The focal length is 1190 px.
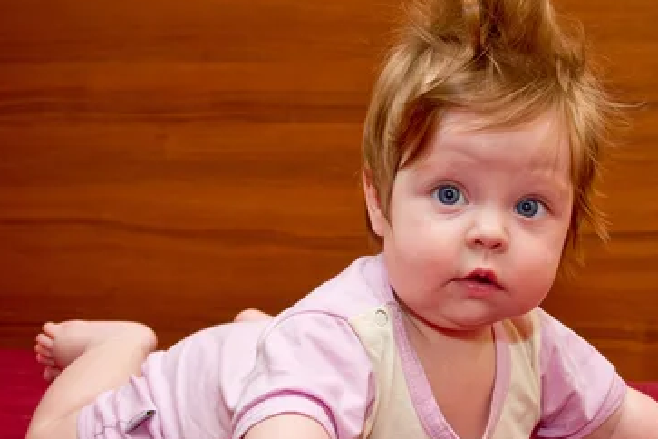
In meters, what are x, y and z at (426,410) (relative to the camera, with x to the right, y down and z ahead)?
(0.08, 0.15, 0.91)

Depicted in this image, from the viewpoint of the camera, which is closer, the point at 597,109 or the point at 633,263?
the point at 597,109

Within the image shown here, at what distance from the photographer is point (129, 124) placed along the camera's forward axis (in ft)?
5.80

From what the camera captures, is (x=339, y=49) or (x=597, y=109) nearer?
(x=597, y=109)

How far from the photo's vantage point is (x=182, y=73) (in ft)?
5.73

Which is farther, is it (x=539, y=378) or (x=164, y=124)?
(x=164, y=124)

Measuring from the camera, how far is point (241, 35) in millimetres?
1725

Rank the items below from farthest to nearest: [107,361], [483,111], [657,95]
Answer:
[657,95] > [107,361] > [483,111]

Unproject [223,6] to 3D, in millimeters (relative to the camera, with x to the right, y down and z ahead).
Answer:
(-150, -305, 1728)

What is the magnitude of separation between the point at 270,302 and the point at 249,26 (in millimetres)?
399

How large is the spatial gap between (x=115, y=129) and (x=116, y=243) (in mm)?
168

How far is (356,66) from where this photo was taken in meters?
1.70

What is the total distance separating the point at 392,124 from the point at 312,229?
0.84 metres

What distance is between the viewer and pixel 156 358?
1.12 m

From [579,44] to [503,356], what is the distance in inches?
10.3

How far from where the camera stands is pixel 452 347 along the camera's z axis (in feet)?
3.08

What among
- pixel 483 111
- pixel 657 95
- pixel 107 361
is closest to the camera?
pixel 483 111

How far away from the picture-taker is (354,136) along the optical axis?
1.70 m

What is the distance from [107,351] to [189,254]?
53 cm

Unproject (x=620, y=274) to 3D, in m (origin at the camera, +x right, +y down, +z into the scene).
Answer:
(0.42, 0.08, 1.67)

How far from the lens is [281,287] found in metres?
1.74

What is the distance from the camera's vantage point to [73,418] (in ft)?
3.63

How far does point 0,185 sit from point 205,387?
91 cm
